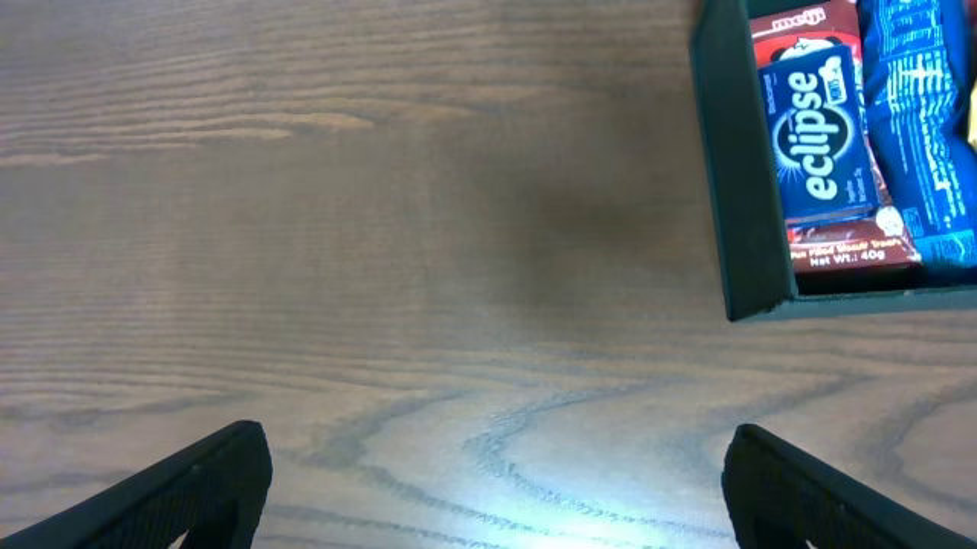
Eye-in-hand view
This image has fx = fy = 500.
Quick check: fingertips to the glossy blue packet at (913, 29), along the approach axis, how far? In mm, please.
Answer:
Roughly 187 mm
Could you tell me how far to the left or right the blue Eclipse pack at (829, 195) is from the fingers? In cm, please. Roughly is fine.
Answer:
Right by 14 cm
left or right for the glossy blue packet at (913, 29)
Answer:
Right
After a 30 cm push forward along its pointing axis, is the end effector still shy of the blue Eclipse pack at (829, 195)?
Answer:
No
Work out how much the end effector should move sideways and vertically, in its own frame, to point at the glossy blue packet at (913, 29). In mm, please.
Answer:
Right by 198 mm and up by 74 mm
